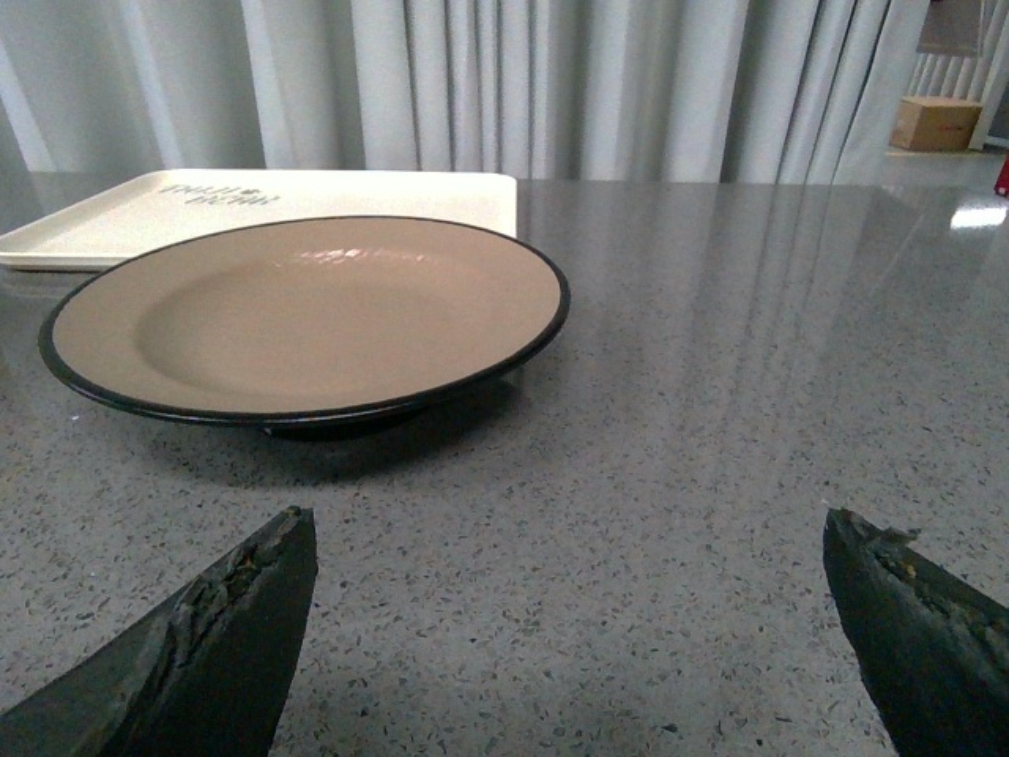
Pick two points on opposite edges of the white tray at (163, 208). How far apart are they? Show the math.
Actual size ≈ 41.6 cm
Edges: (18, 229), (516, 189)
Size in the image = √((516 − 18)² + (229 − 189)²) = 500 px
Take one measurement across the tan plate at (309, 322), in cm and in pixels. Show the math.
Actual size ≈ 20.8 cm
Edges: (41, 347), (567, 298)
Size in the image = √((567 − 41)² + (347 − 298)²) = 528 px
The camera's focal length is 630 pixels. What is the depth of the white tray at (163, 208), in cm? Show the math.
Depth = focal length × actual size ÷ size in the image = 630 × 41.6 ÷ 500 = 52.4 cm
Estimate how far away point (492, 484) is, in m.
0.243
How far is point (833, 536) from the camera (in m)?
0.098
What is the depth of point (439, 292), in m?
0.339
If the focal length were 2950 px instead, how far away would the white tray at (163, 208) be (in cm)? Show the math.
Depth = focal length × actual size ÷ size in the image = 2950 × 41.6 ÷ 500 = 245.4 cm
